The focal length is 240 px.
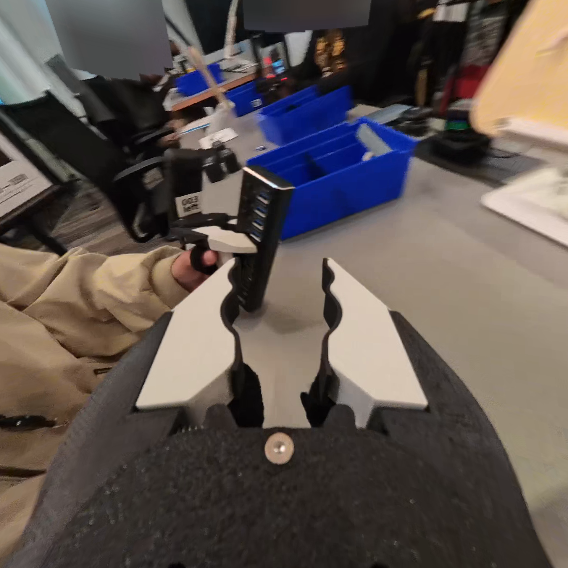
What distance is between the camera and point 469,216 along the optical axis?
15.57 inches

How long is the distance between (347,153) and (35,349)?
0.67 meters

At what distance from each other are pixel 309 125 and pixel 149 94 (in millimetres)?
1854

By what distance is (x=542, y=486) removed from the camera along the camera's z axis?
18.8cm

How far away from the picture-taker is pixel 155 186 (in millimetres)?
1458

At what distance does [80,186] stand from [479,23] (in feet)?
18.58

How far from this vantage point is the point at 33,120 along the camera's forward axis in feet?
3.17

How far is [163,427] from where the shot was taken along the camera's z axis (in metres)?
0.06

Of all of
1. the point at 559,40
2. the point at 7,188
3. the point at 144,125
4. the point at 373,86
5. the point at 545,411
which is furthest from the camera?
the point at 144,125

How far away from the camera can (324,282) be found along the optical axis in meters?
0.13

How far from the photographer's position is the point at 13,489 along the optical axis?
0.23 metres

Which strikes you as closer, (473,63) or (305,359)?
(305,359)

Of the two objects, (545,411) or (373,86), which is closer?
(545,411)

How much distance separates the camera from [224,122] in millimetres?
1394

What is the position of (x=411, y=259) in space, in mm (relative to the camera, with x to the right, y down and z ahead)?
(197, -38, 370)

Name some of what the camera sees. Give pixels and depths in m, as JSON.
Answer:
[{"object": "blue divided bin", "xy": [335, 178], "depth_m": 0.403}, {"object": "grey table", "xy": [430, 307], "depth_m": 0.310}]

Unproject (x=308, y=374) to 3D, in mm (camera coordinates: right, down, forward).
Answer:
(31, 112, 294)

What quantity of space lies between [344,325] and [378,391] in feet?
0.08
